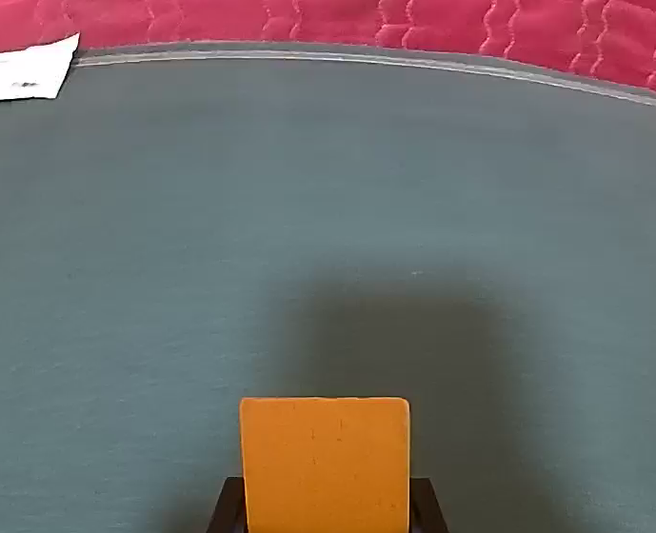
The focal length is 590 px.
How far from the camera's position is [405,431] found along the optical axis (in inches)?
3.84

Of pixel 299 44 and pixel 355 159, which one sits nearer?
pixel 355 159

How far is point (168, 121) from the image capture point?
326mm

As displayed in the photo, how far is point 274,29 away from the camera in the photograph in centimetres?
47.4

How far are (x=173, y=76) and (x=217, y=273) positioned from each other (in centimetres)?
21.9

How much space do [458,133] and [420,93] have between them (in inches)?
2.43

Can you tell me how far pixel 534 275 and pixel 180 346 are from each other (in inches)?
5.80

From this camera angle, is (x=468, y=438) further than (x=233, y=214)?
No

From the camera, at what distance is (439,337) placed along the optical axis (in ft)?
0.67

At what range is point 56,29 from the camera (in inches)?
17.35

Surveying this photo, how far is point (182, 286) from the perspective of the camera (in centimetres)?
21.5

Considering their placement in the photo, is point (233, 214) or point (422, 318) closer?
point (422, 318)

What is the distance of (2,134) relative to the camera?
31.1 centimetres

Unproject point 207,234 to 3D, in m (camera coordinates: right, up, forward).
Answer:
(-0.050, 0.014, 0.242)

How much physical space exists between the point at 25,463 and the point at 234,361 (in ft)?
0.25

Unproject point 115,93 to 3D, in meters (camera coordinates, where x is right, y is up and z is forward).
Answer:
(-0.139, 0.117, 0.359)

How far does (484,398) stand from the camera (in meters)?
0.18

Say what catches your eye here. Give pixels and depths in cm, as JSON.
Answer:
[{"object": "orange block", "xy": [326, 528], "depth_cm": 9.7}]
